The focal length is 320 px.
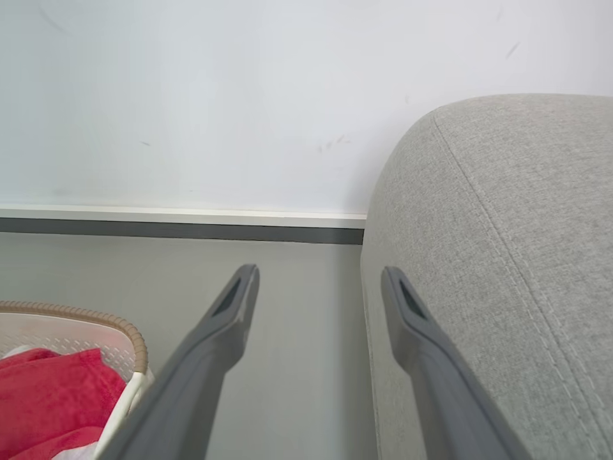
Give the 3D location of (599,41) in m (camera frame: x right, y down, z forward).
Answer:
(0.366, -0.238, 0.363)

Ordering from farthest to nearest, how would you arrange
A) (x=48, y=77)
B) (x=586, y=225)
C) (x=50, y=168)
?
1. (x=50, y=168)
2. (x=48, y=77)
3. (x=586, y=225)

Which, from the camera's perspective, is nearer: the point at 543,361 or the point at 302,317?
the point at 543,361

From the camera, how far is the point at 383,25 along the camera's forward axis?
37.7 centimetres

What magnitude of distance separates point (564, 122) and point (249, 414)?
17.25 inches

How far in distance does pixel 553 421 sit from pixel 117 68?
0.550 m

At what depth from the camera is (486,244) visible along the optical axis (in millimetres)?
168

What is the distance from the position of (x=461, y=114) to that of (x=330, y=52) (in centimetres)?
20.8

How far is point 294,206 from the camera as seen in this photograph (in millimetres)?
562

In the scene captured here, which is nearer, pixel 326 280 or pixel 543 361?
pixel 543 361

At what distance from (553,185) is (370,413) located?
33.9 cm

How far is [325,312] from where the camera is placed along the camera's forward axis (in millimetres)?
496

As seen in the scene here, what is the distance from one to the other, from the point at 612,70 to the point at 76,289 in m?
0.857

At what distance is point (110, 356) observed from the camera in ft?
1.129

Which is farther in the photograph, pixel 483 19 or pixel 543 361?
pixel 483 19

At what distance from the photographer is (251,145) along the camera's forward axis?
1.609ft

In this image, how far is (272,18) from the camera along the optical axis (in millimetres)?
382

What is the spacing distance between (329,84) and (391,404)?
385 millimetres

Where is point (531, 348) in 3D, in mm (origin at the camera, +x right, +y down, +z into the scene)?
(97, 51, 123)

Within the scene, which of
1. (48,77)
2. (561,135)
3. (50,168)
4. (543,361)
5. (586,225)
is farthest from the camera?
(50,168)

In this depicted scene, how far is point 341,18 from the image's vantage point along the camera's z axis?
376 millimetres

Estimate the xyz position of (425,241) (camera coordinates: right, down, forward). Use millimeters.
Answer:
(83, 8, 212)

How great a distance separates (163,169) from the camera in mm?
525
